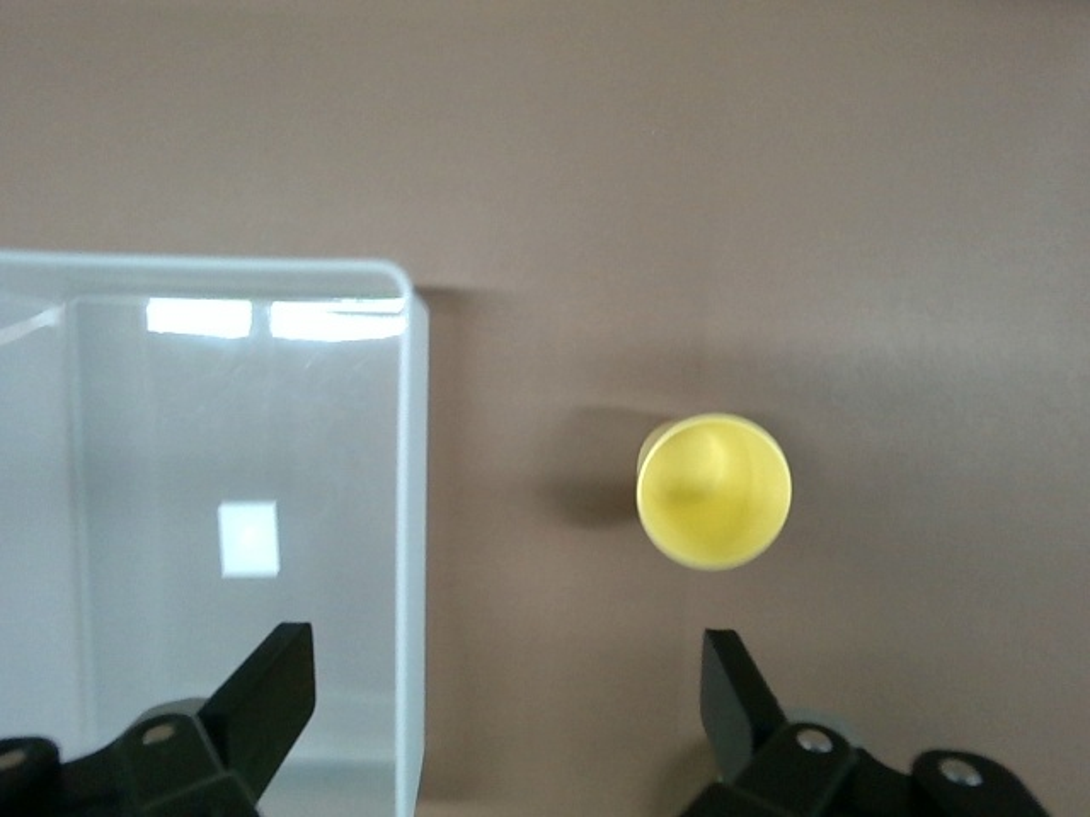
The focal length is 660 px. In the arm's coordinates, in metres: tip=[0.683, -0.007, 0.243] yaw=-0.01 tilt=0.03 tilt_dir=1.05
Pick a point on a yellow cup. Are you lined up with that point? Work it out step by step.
Yellow cup: at (712, 475)
Spot straight below the gripper: (529, 490)
Gap right in the picture ≈ 0.113 m
Gap up in the picture ≈ 0.007 m
Picture right, in the arm's axes = (cos(yaw), sin(yaw)) = (cos(-0.01), sin(-0.01)) = (1.000, -0.010)
Picture up, in the arm's axes = (-sin(yaw), cos(yaw)) = (0.010, 1.000)
Move = gap right * picture right + gap up * picture up = 0.113 * (1.000, -0.010) + 0.007 * (0.010, 1.000) = (0.113, 0.006) m
Goal = tip + move = (0.683, -0.007) + (0.113, 0.006) = (0.796, -0.001) m
Length of the move = sqrt(0.113^2 + 0.006^2) = 0.113 m
Lined up (within 0.02 m)? 0.113 >= 0.02, so no
